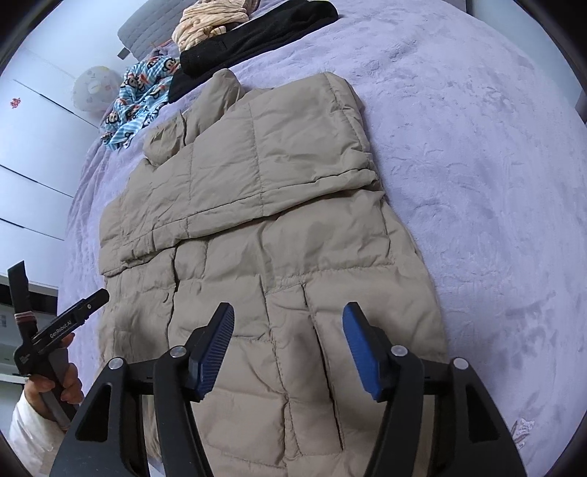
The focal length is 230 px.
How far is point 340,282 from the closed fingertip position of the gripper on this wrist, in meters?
0.052

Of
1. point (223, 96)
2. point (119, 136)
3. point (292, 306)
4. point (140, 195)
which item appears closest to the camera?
point (292, 306)

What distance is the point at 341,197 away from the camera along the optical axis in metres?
0.173

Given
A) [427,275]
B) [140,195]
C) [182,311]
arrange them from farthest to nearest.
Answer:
[140,195] > [182,311] > [427,275]

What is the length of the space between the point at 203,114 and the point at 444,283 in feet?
1.227

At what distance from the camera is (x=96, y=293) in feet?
0.672

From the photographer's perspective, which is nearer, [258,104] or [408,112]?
[408,112]

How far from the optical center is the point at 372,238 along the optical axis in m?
0.159

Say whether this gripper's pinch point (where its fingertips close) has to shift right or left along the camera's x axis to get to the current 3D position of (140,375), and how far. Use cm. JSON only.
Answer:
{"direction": "left", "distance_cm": 5.5}

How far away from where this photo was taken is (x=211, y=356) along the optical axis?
7.7 centimetres

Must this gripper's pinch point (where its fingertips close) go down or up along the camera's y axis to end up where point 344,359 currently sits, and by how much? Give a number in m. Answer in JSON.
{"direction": "down", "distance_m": 0.044}

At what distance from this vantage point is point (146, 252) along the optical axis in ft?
0.962

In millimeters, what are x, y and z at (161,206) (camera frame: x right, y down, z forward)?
(-177, -60, 277)

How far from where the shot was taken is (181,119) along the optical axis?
1.007 feet

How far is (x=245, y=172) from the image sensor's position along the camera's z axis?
0.212 m

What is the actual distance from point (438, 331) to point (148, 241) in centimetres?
35.6

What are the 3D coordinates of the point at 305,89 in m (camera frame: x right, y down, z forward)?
(0.021, -0.180, 0.206)

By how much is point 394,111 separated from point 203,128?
27.4cm

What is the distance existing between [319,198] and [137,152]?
57.7 centimetres

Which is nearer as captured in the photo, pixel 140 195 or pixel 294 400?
pixel 294 400

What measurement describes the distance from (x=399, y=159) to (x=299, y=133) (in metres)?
0.102

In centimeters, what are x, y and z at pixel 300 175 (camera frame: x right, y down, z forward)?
(1.1, -6.3, 18.6)

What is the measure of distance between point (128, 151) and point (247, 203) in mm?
567

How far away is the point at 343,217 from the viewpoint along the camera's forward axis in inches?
6.60

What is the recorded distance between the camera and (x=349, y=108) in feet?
0.618

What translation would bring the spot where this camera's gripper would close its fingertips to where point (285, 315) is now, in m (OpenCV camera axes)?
(-0.002, 0.018, 0.048)
